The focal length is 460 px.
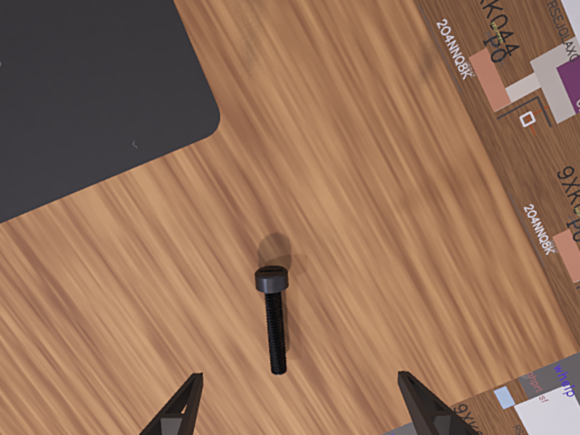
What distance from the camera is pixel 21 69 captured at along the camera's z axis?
24.3 cm

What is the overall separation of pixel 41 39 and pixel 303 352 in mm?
229

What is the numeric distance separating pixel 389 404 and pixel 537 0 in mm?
778

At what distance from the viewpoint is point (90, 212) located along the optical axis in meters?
0.263

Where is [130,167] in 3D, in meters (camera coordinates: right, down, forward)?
(-0.089, -0.028, 0.255)

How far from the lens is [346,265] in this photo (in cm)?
26.5

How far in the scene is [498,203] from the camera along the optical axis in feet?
0.826

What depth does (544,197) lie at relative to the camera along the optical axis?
0.873m

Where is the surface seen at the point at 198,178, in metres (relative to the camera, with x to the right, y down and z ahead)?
(-0.051, -0.022, 0.255)

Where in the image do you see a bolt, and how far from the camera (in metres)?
(272, 288), 0.250 metres

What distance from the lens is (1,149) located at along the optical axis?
0.837 feet

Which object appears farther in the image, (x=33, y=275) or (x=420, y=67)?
(x=33, y=275)

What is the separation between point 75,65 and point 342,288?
19.1 centimetres

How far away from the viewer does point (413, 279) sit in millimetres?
265

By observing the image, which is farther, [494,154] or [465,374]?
[494,154]

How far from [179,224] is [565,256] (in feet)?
2.865

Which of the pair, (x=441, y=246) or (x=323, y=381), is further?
(x=323, y=381)

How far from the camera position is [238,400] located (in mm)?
292
